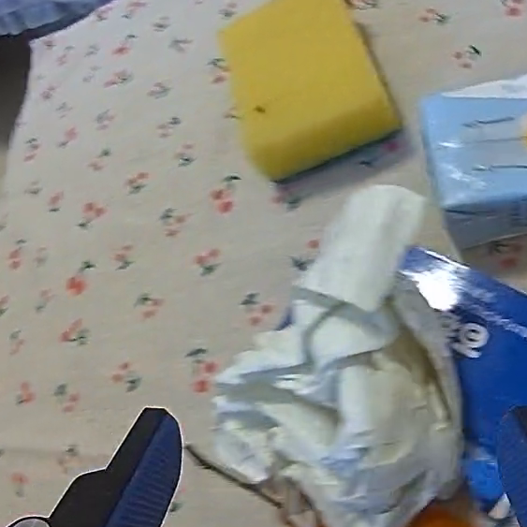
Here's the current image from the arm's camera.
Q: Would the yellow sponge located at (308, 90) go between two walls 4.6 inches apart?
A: yes
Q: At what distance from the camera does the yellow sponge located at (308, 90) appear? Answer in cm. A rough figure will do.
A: 22 centimetres
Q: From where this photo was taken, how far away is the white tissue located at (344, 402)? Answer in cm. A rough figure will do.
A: 14 centimetres
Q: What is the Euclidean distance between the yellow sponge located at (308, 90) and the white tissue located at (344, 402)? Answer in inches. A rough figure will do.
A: 5 inches
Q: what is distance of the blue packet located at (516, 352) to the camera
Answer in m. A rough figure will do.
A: 0.17 metres
